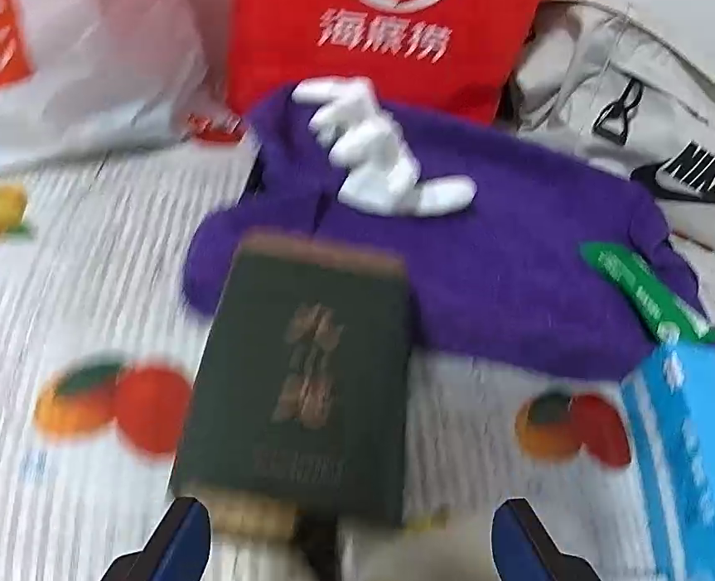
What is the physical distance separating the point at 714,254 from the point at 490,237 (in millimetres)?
313

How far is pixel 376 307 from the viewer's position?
0.206m

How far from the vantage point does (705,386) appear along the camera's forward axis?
23.0cm

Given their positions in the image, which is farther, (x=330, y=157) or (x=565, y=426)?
(x=330, y=157)

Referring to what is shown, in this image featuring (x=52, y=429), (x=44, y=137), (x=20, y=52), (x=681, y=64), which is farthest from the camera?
(x=681, y=64)

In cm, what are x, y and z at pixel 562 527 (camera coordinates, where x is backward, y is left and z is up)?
(-22.1, -10.5, -11.6)

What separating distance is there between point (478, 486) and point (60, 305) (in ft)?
0.788

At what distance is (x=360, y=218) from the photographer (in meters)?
0.325

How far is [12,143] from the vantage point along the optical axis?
284 millimetres

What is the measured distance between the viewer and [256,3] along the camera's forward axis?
32.5 cm

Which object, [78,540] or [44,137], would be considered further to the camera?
[44,137]

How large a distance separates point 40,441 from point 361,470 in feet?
0.506

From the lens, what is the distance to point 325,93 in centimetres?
36.2

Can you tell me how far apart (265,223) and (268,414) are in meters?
0.132

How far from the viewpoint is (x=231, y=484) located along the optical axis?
14.7 cm

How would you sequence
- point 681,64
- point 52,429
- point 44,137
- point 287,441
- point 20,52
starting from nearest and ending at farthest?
point 287,441 → point 52,429 → point 20,52 → point 44,137 → point 681,64

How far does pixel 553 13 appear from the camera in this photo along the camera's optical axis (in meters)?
0.381

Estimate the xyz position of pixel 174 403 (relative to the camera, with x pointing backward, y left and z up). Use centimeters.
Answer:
(-22.5, 8.7, -5.1)

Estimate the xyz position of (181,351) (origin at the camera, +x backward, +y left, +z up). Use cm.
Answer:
(-24.5, 8.9, -2.9)

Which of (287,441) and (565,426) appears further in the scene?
(565,426)

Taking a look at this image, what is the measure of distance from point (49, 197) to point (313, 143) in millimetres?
189

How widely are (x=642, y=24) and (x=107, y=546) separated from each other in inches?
19.55

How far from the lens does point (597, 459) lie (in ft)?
0.830
